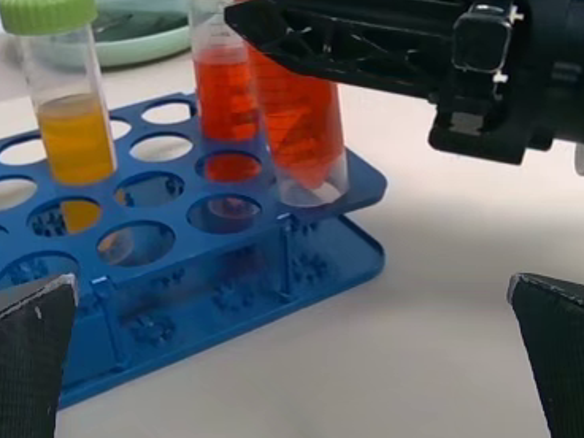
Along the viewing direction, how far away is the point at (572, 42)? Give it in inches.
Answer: Around 6.7 inches
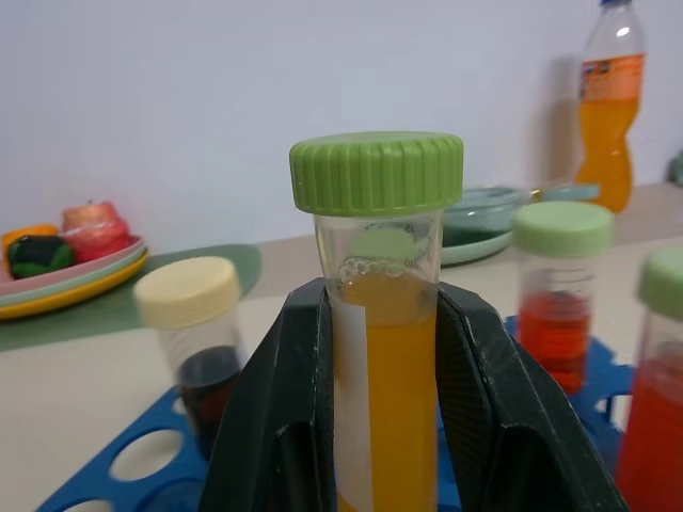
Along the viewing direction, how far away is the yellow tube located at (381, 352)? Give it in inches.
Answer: Around 3.2 inches
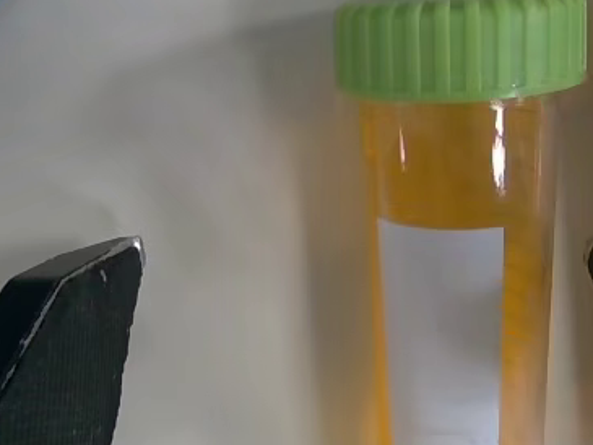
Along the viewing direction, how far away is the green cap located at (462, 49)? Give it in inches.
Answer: Around 3.2 inches
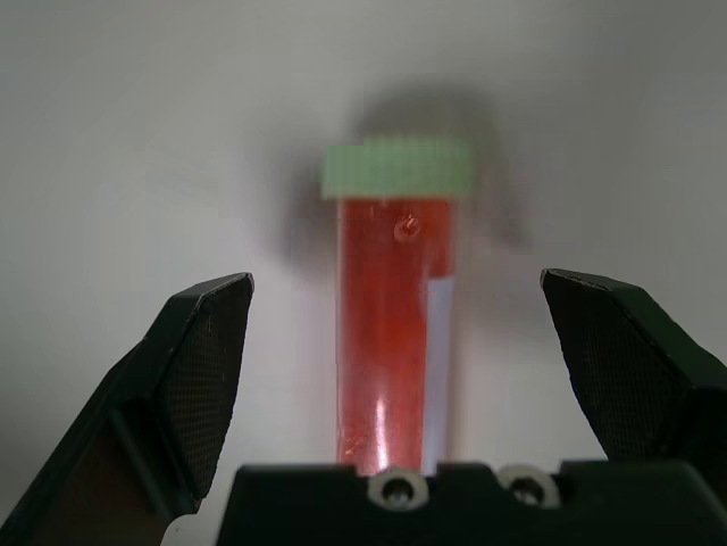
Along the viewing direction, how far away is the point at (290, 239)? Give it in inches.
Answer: Around 4.9 inches
